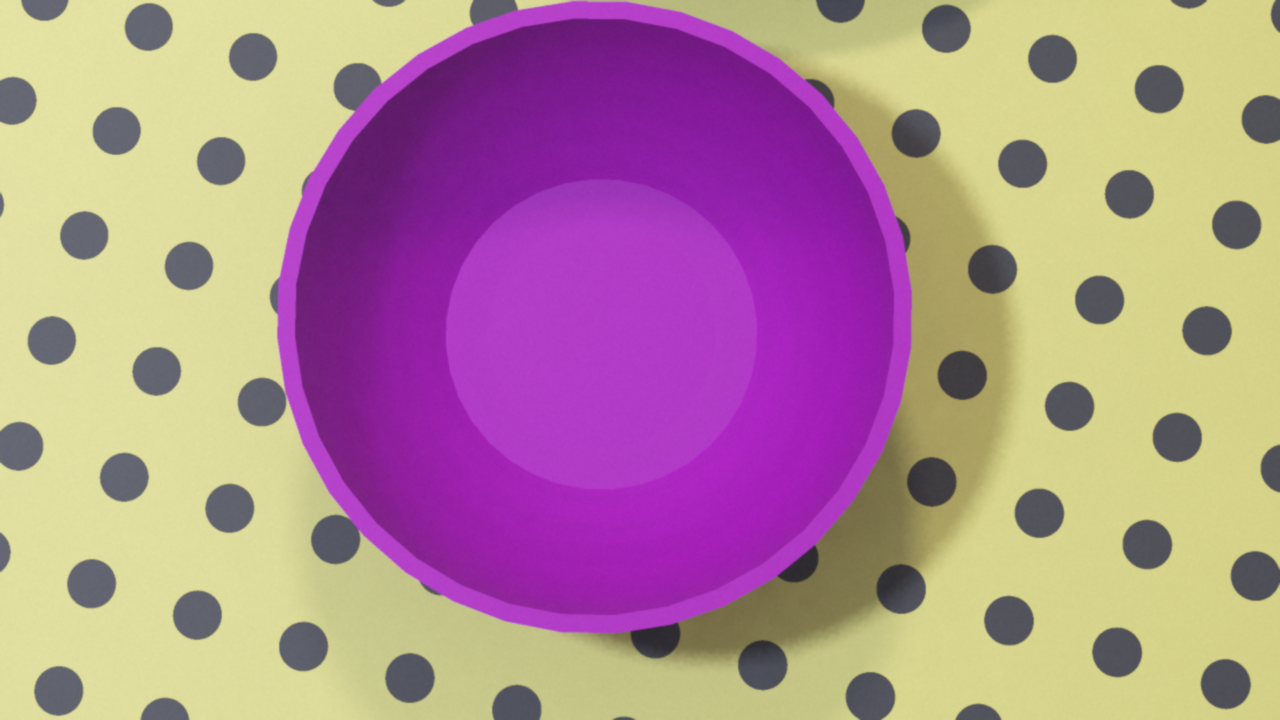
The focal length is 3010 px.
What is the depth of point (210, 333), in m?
0.55
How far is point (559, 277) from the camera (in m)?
0.54
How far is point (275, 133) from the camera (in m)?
0.55
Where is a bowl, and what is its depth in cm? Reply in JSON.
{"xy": [594, 317], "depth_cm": 53.9}
